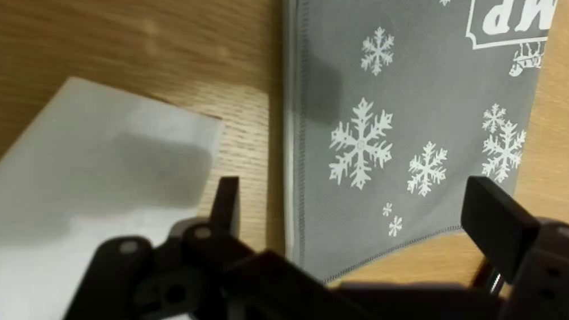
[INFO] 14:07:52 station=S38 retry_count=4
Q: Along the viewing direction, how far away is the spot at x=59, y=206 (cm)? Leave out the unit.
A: 14.1
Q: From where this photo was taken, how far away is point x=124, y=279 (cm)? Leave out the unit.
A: 9.5
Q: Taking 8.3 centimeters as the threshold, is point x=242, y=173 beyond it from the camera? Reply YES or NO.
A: YES
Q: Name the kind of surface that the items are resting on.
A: A wood-grain surface
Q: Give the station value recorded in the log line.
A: S38
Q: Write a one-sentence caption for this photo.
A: A robot gripper reaches over a snowflake-patterned item and a plain white sheet-like object.
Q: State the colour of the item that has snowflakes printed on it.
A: The item with the snowflakes is grey.
